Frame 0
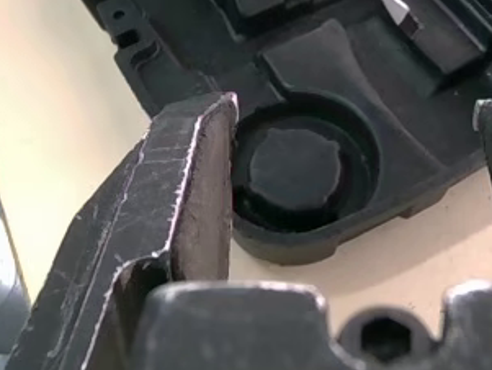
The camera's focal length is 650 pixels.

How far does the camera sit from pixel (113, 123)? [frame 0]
Roughly 10.4in.
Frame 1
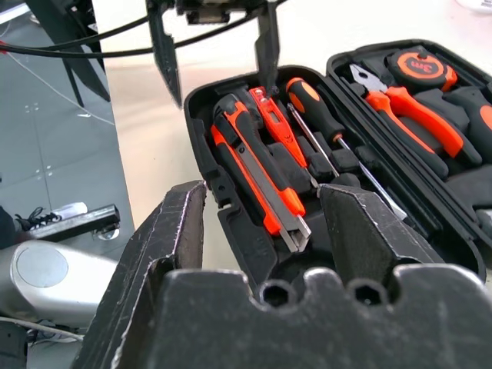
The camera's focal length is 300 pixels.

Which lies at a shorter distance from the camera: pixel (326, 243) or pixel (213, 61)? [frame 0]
Pixel (326, 243) is closer.
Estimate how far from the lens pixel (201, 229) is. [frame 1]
Somewhere near 4.0in.
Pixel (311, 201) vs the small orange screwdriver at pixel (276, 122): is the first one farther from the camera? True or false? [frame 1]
false
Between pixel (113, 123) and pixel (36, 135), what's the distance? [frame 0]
My estimate is 1.2in.
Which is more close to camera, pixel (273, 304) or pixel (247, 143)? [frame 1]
The closer one is pixel (273, 304).
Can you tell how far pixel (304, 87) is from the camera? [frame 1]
11.2in.
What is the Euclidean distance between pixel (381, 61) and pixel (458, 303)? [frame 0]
I get 7.9in.
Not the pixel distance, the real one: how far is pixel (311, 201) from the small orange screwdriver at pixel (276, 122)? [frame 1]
About 3.1in.
